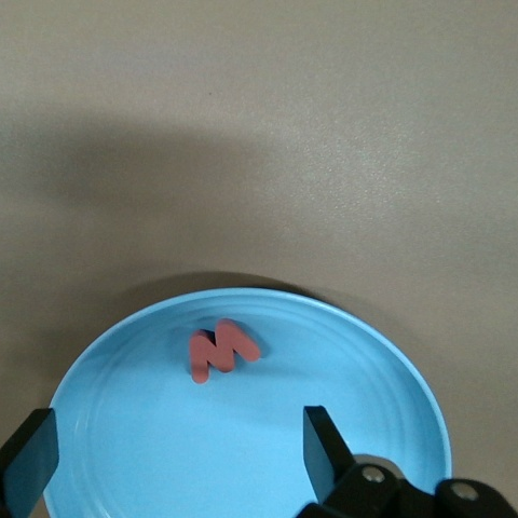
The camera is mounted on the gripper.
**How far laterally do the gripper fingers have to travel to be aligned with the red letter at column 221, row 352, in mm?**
18 millimeters to the right

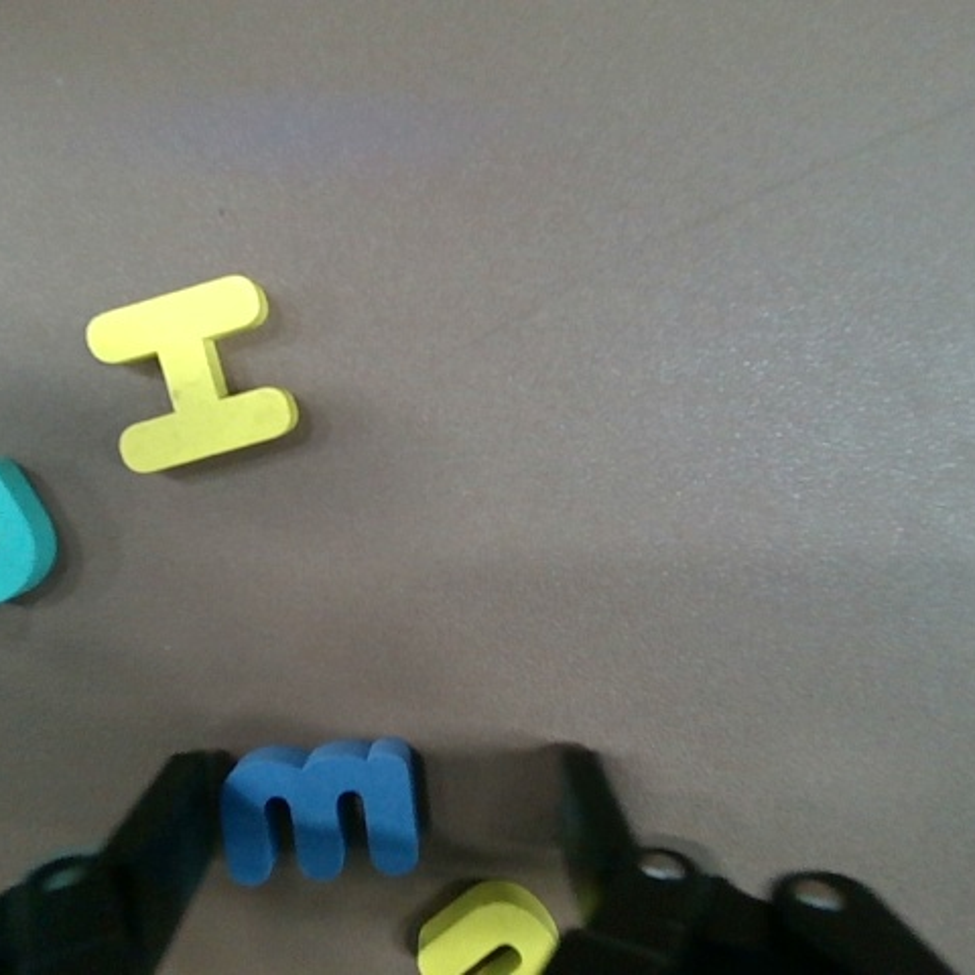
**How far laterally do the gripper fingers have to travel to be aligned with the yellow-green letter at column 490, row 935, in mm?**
21 millimeters to the right

